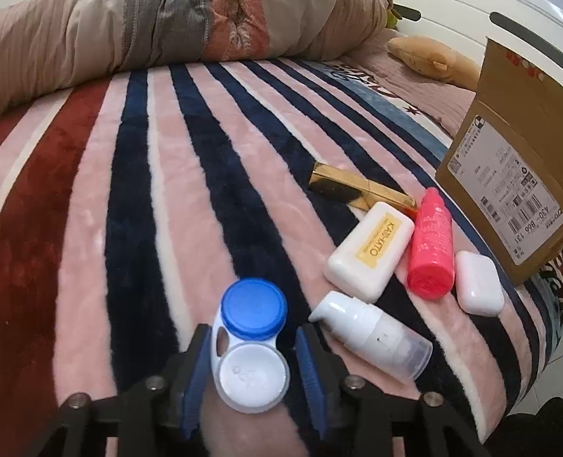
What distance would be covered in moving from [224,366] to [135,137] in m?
0.223

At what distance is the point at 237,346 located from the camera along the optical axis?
102 mm

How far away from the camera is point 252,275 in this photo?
0.462 feet

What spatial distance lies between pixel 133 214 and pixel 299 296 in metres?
0.115

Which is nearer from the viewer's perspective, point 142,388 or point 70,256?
point 142,388

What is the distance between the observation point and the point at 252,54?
470 millimetres

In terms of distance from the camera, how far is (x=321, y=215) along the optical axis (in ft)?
0.610

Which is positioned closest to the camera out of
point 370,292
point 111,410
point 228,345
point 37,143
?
point 111,410

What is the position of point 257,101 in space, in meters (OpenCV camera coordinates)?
(-0.028, -0.163, 0.318)

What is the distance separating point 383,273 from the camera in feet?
0.464

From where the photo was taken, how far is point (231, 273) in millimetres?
139

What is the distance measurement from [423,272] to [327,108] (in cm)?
27.1

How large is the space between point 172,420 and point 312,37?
653mm

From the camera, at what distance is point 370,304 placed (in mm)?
123

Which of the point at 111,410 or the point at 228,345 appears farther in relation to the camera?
the point at 228,345

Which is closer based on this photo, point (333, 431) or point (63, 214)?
point (333, 431)

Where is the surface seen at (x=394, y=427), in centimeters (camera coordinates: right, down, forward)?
(3.6, 5.8, 6.0)

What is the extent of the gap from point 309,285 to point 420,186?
0.591ft

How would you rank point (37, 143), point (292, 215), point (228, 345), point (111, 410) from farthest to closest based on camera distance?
1. point (37, 143)
2. point (292, 215)
3. point (228, 345)
4. point (111, 410)

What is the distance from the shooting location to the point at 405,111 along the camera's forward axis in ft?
1.394

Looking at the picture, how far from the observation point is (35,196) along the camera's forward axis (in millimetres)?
148

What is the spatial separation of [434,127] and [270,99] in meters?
0.291

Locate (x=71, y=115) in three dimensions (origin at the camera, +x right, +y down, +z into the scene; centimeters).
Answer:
(-26.7, -16.2, 25.2)
